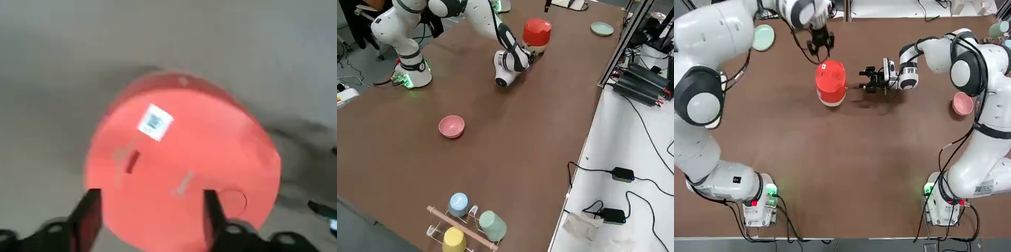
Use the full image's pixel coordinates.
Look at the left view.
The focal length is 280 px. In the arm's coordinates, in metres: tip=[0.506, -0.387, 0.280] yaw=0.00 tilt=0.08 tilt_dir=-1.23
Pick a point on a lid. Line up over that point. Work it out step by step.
Lid: at (174, 157)
Spot straight below the gripper: (158, 144)
Error right in the image ≈ 0.015 m
Error up in the image ≈ -0.013 m
Image right, in the arm's axes = (cos(yaw), sin(yaw)) = (cos(0.00), sin(0.00)) = (1.000, 0.000)
Image up, in the arm's axes = (-sin(yaw), cos(yaw)) = (0.000, 1.000)
Move = error right * image right + error up * image up = 0.015 * (1.000, 0.000) + (-0.013) * (0.000, 1.000) = (0.015, -0.013) m
New position = tip + move = (0.506, -0.387) + (0.015, -0.013) = (0.521, -0.400) m
Distance to move = sqrt(0.015^2 + (-0.013)^2) = 0.01985 m
Lined up before moving (within 0.02 m)? 0.01985 < 0.02, so yes
